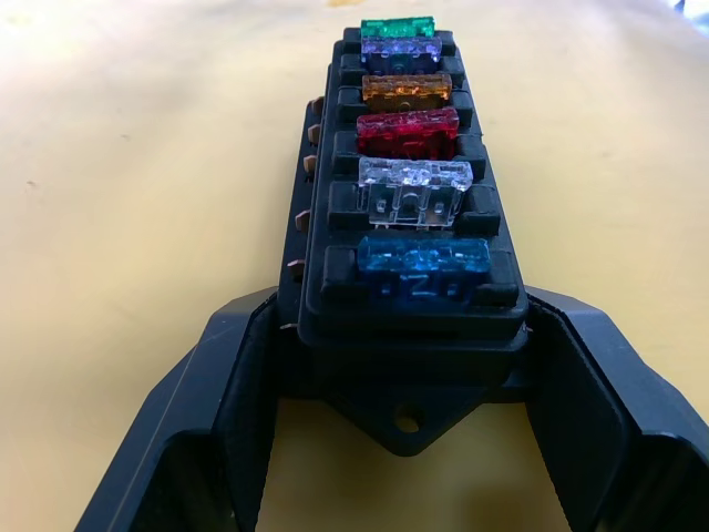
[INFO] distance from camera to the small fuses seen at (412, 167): 8.5cm
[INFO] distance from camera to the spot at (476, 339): 7.4cm
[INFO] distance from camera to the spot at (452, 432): 8.8cm
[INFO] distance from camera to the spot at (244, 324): 7.2cm
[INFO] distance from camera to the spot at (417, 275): 7.0cm
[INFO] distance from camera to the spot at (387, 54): 11.9cm
